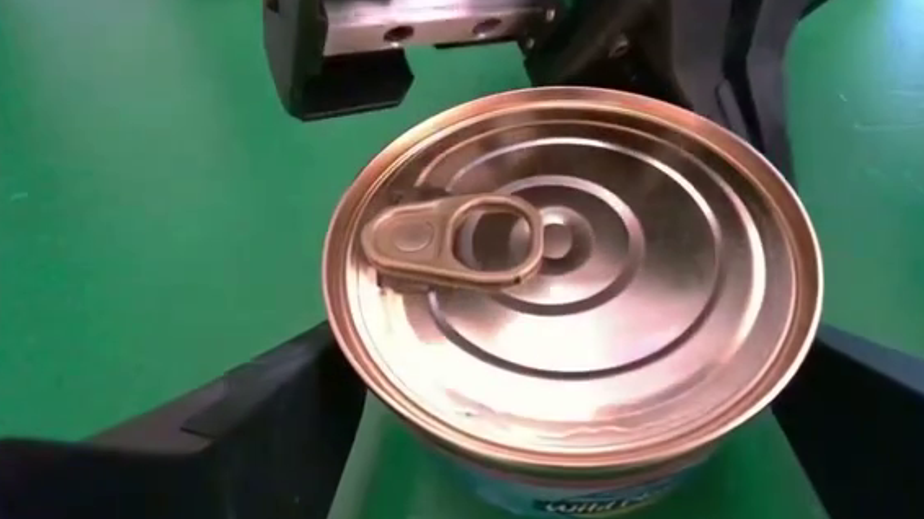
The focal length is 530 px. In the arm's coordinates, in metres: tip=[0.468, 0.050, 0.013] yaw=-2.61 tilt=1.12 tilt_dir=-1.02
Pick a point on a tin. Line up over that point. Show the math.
Tin: at (572, 278)
Spot straight below the gripper: (572, 330)
Error right in the image ≈ -0.001 m
Error up in the image ≈ -0.005 m (measured in the arm's xy plane; from this camera angle, the point appears above the landing spot)
Image right, in the arm's axes = (cos(yaw), sin(yaw)) = (cos(-2.61), sin(-2.61)) = (-0.862, -0.507)
Image up, in the arm's axes = (-sin(yaw), cos(yaw)) = (0.507, -0.862)
Move = error right × image right + error up × image up = -0.001 × (-0.862, -0.507) + (-0.005) × (0.507, -0.862) = (-0.002, 0.005) m
Goal = tip + move = (0.468, 0.050) + (-0.002, 0.005) = (0.466, 0.055) m
Length of the move = √((-0.002)² + 0.005²) = 0.005 m
Lined up before moving (within 0.02 m)? 0.005 < 0.02, so yes
